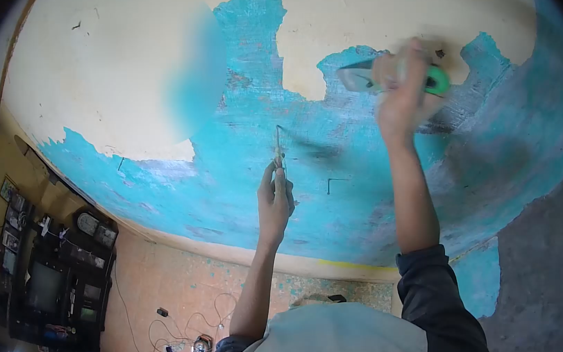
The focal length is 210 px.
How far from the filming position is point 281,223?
1.206 ft

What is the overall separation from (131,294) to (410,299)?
107.67 inches

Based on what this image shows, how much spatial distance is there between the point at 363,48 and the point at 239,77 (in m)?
0.207

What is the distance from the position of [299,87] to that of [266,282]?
0.361 meters

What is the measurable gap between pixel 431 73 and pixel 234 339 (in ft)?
1.638

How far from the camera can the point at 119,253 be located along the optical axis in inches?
83.01

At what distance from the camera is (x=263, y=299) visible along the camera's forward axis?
14.49 inches

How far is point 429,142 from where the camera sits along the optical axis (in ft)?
1.190

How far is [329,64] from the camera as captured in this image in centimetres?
29.0

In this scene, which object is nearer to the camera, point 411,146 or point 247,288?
point 411,146

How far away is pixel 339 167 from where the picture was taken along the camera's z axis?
499 mm

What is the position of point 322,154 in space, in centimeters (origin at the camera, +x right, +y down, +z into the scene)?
(9.1, -4.8, 47.4)

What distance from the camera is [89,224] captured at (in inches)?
71.06

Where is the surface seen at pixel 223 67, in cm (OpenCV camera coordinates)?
(-9.9, -18.8, 32.5)

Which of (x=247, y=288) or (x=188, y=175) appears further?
(x=188, y=175)

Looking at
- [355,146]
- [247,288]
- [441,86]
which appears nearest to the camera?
[441,86]

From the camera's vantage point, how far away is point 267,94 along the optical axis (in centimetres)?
36.1

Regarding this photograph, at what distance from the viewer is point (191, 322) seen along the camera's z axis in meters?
1.636

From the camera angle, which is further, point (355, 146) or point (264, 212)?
point (355, 146)

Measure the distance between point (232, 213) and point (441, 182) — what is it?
0.781 meters

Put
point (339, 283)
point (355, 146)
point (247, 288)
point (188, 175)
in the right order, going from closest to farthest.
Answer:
point (247, 288) → point (355, 146) → point (188, 175) → point (339, 283)

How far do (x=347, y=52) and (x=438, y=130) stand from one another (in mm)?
232

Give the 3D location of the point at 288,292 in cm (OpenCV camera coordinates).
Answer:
(6.7, 112.4, 185.7)
